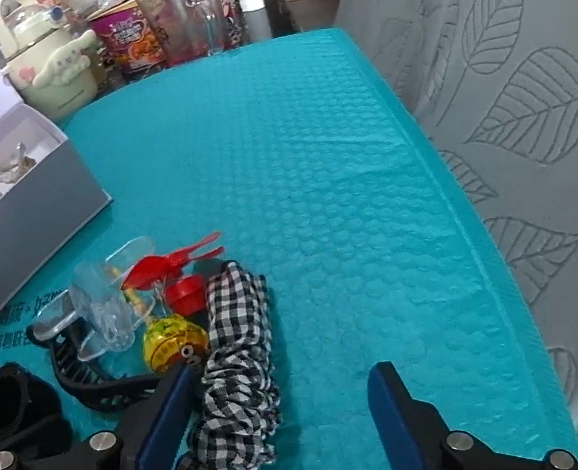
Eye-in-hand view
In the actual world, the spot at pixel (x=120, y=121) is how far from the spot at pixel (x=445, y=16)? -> Roughly 33.7 centimetres
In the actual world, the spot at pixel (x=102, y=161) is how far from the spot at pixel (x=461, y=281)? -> Roughly 27.0 centimetres
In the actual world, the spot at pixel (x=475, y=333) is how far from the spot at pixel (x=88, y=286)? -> Roughly 16.8 centimetres
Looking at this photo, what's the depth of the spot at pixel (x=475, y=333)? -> Roughly 11.9 centimetres
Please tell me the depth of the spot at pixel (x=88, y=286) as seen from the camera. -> Roughly 15.4 centimetres
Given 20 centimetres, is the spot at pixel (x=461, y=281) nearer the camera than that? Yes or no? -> Yes
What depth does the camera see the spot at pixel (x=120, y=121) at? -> Roughly 30.2 centimetres
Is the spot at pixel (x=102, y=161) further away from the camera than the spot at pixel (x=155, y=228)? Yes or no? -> Yes
